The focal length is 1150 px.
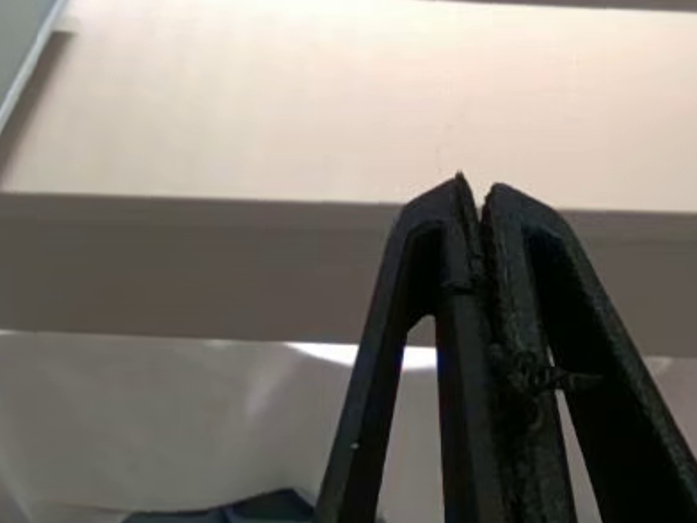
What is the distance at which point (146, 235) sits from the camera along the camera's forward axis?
44.4 centimetres

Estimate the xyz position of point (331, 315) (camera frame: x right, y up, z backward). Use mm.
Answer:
(-7, -23, -475)

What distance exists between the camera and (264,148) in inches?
17.32

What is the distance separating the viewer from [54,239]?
17.75 inches

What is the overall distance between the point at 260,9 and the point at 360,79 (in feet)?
0.20

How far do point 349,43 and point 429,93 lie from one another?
4.4cm

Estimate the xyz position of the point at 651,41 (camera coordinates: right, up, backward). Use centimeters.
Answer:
(12.4, 8.9, -47.0)

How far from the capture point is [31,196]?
0.43m

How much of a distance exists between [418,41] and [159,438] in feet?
1.27

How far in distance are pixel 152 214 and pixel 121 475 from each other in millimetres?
407

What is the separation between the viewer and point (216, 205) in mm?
427

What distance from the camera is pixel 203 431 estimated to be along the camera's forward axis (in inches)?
29.48

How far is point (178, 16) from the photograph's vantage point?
0.49 m

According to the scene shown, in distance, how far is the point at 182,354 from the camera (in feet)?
2.33
